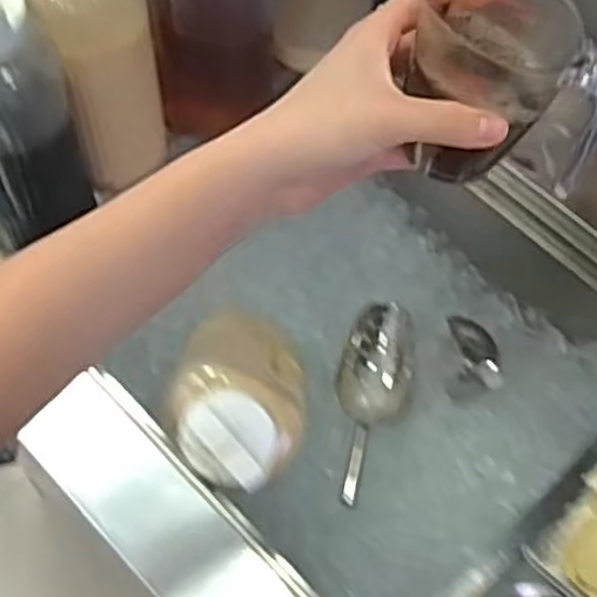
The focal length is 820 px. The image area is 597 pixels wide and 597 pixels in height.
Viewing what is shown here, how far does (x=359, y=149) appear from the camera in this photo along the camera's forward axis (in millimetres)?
390

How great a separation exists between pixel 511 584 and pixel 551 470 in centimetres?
19.0

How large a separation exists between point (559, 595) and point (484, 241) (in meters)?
0.493

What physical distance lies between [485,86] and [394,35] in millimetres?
50

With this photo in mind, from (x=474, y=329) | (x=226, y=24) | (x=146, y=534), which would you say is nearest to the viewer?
(x=146, y=534)

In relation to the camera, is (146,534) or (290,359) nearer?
(146,534)

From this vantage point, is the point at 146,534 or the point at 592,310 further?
the point at 592,310

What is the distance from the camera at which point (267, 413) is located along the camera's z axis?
0.740 metres

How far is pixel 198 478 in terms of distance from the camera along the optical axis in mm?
734

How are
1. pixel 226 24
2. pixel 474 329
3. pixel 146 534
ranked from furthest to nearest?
pixel 474 329 → pixel 226 24 → pixel 146 534

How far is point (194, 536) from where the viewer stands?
0.703 m

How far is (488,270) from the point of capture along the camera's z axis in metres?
1.044

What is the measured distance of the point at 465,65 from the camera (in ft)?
1.321

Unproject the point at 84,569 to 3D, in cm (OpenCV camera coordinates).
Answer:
(-36.9, 46.9, 135.9)

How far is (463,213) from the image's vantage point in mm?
1057

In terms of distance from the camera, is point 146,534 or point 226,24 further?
point 226,24

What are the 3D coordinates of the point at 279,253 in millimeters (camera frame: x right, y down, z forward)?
(-24, -53, 1041)

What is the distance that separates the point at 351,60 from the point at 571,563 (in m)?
0.648

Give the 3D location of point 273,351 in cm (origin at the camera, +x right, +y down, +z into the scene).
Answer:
(-2.6, 5.9, 85.9)

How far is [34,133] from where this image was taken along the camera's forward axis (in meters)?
0.674

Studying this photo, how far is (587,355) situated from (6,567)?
3.188ft

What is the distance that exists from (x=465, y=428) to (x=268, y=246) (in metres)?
0.335

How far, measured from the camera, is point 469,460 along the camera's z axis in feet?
2.933
